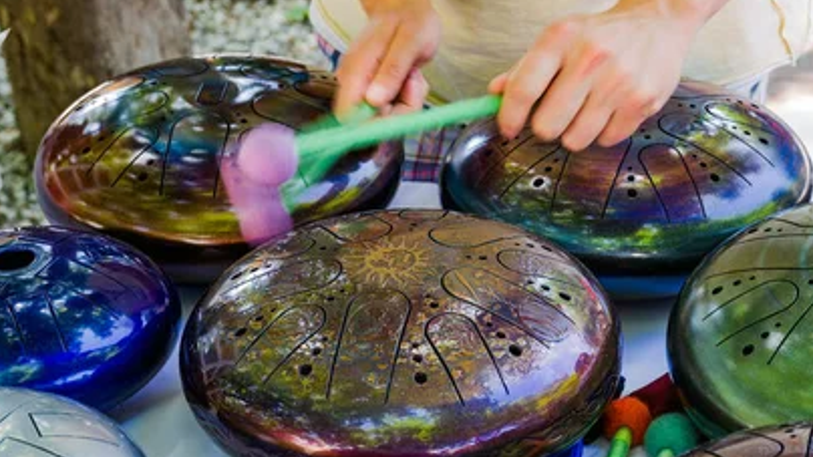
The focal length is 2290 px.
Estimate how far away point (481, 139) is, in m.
1.900
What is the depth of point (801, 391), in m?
1.590
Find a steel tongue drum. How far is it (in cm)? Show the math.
Location: (403, 347)
Opposite edges: (182, 351), (616, 347)
Span in pixels = sqrt((616 - 182)^2 + (351 - 347)^2) = 434 px
True span: about 30.8 cm
Depth = focal length * true span / span in pixels = 2290 * 30.8 / 434 = 162.5 cm
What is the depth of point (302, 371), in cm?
160.2
